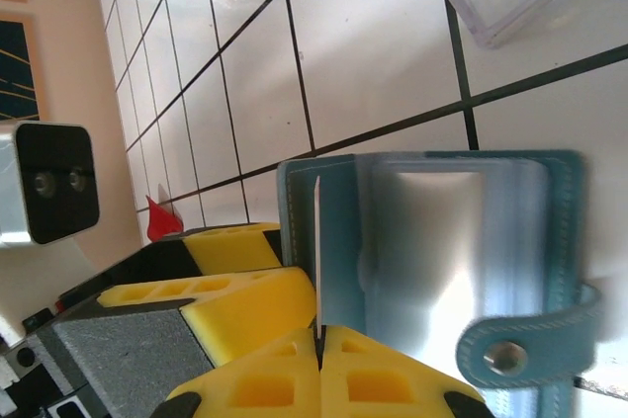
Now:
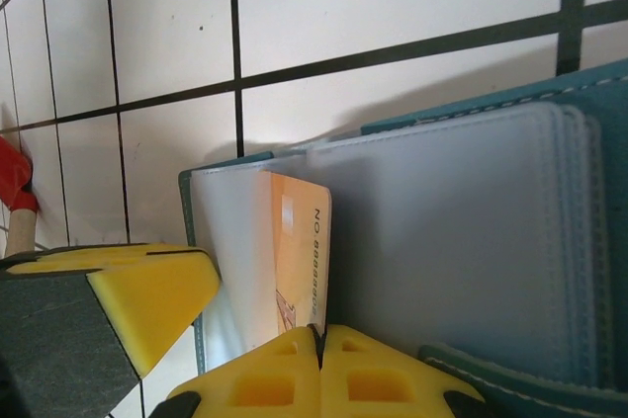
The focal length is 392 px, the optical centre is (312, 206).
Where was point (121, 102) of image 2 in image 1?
[242, 173]
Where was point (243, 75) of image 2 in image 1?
[316, 148]
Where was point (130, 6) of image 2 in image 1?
[243, 113]
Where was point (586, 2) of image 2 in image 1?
[467, 95]
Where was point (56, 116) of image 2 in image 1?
[198, 188]
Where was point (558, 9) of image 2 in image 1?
[456, 99]
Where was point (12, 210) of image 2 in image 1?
hidden
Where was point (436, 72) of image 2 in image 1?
[412, 135]
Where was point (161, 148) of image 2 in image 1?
[272, 199]
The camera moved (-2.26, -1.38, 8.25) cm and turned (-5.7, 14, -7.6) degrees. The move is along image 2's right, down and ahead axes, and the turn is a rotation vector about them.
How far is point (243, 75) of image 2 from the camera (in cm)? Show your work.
Same point in image 1: (316, 148)
Lens distortion: small
Without the rotation = (316, 148) rotated by (5.7, -14, 7.6) degrees = (229, 100)
Disparity in y = 100 - 75 = 25 px
Pixels from centre = 100 - 206 = -106 px
Depth = (focal length * move down - pixels from centre * move ahead) / disparity = (392 * (-1.38) - (-106) * 8.25) / 25 = (-540.96 - (-874.5)) / 25 = 333.54 / 25 = 13.3 cm
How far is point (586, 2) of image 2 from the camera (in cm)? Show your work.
Same point in image 1: (467, 95)
Lens distortion: small
Without the rotation = (467, 95) rotated by (5.7, -14, 7.6) degrees = (382, 75)
Disparity in x = 382 - 586 = -204 px
Pixels from centre = 382 - 312 = 70 px
Depth = (focal length * move right - pixels from centre * move ahead) / disparity = (392 * (-2.26) - 70 * 8.25) / (-204) = (-885.92 - 577.5) / (-204) = -1463.42 / (-204) = 7.2 cm
